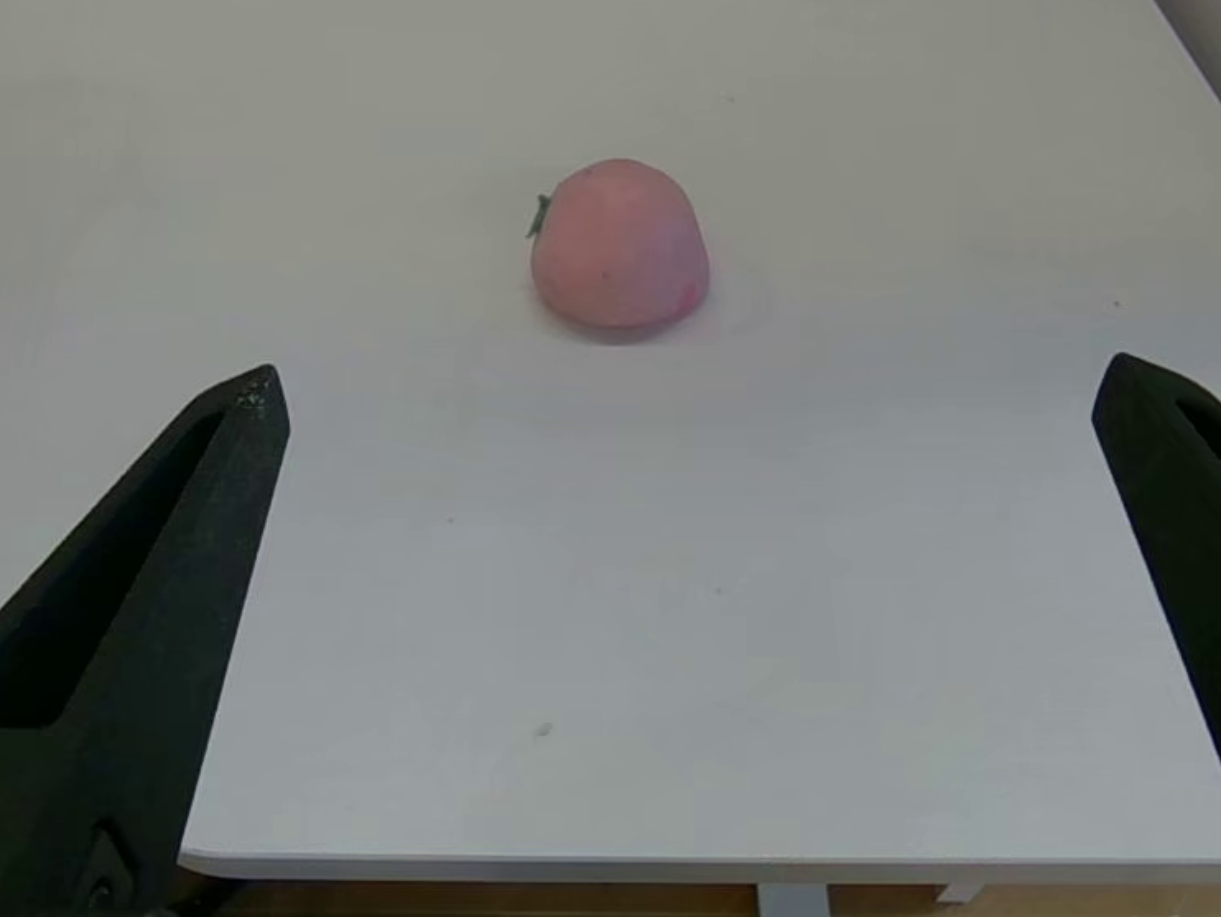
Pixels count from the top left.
How far away does the peach at 621,244 sit from the point where this was shot? Reply in plain English.
Answer: About 38.8 cm from the camera.
would the peach at 621,244 be more than 3 cm across
Answer: Yes
